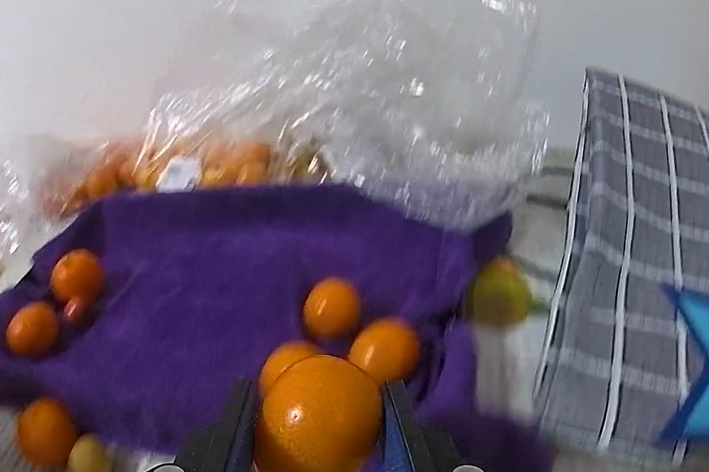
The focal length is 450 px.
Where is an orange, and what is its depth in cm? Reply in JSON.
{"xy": [319, 424], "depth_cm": 9.9}
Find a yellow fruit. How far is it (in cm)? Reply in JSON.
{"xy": [91, 463], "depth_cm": 19.2}
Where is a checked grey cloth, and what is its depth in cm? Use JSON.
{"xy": [676, 200], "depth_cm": 23.2}
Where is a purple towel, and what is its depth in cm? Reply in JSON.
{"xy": [210, 274], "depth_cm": 32.1}
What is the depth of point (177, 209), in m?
0.370
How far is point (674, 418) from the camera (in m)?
0.147
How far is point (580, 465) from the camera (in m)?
0.164
